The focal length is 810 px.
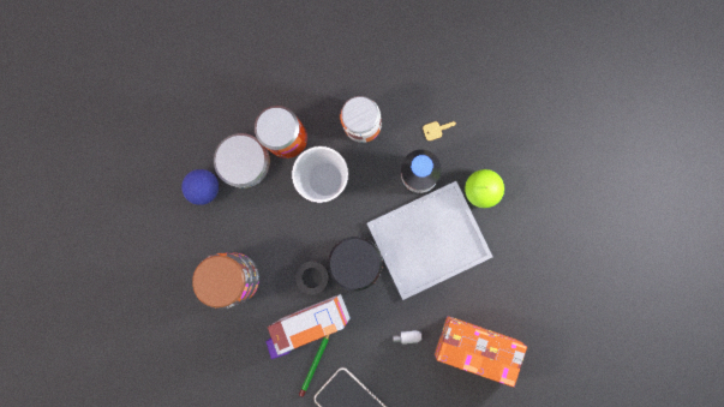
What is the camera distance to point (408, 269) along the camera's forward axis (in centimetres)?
128.8

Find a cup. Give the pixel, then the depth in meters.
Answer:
[319, 174], 1.302 meters

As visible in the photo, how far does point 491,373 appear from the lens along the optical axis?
3.938 ft

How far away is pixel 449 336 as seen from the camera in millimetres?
1206

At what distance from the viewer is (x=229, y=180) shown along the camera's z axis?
4.188 feet

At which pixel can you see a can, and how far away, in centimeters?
(241,161), 127.7 centimeters

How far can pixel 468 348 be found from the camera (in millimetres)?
1204

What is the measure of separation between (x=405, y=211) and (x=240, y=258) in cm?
27.0

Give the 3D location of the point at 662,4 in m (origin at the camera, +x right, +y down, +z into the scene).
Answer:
(0.493, -0.327, 1.296)

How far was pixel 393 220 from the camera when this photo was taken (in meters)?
1.29

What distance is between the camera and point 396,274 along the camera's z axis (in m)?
1.29

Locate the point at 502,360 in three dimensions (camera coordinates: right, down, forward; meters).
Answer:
(0.209, 0.233, 1.201)

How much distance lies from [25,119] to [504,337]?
2.769 feet

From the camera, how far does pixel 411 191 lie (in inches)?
50.42
